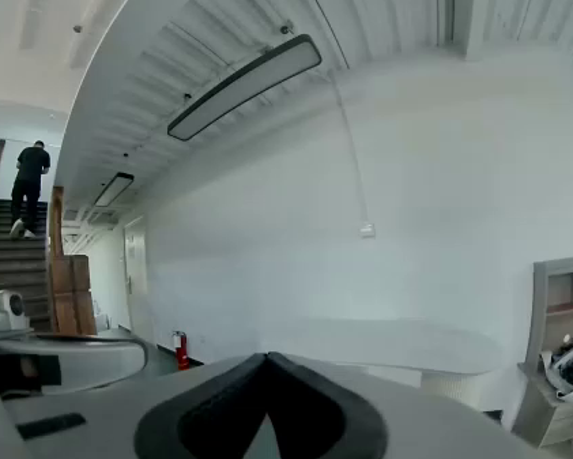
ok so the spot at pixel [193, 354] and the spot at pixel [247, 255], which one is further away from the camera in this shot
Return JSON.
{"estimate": "spot at pixel [193, 354]"}

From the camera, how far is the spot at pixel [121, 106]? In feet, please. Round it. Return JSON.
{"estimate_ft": 4}

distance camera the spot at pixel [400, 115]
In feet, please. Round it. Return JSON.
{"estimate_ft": 4}

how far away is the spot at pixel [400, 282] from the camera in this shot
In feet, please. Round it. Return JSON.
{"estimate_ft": 4}

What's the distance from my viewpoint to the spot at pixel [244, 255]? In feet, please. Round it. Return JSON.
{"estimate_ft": 6}

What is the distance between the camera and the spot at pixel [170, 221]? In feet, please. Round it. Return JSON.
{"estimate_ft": 8}

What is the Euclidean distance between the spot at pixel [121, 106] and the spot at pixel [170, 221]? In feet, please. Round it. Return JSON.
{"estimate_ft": 5}

